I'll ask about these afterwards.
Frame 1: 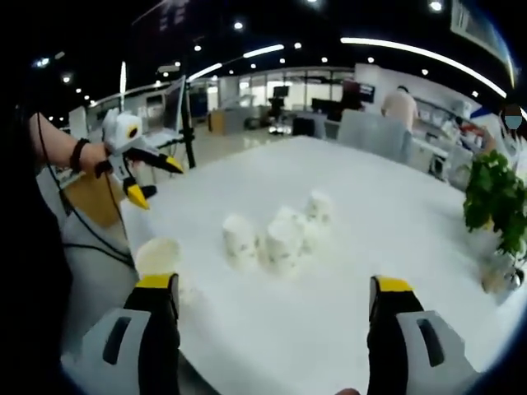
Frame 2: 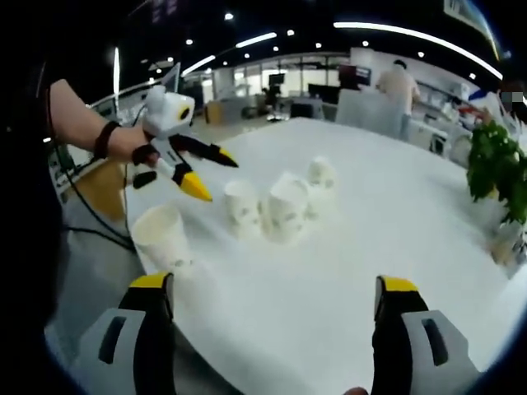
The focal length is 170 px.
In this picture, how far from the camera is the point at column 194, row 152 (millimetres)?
The depth is 295 mm.

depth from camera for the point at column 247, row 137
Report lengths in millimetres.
Maybe 797 mm.

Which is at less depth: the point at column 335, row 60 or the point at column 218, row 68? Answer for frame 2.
It looks like the point at column 335, row 60 is nearer.

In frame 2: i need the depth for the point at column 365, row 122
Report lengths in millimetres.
928 mm.

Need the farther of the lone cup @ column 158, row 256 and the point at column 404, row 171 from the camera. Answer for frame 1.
Probably the point at column 404, row 171.

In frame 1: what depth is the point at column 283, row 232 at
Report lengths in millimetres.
Close to 254 mm.

